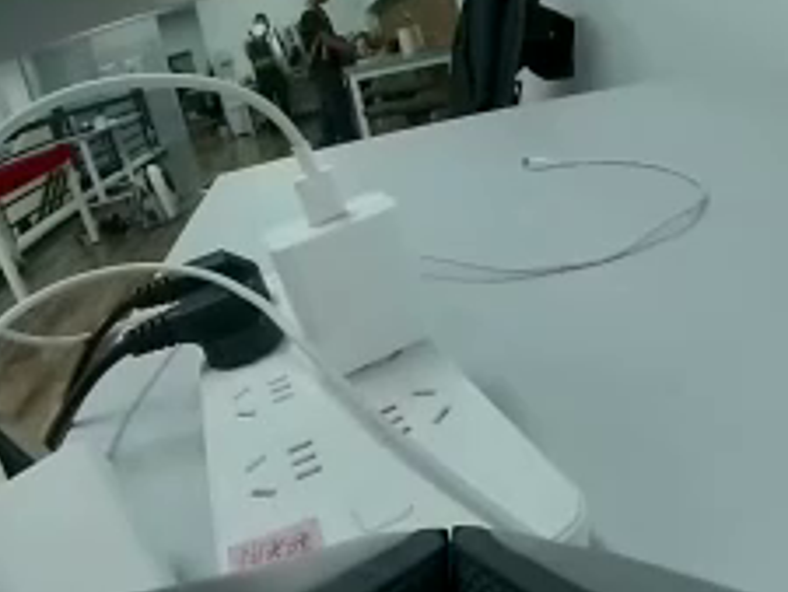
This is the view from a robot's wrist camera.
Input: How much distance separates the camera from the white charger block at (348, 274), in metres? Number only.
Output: 0.174
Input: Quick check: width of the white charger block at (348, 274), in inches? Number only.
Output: 1.8
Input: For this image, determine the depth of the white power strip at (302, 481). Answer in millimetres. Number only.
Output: 141
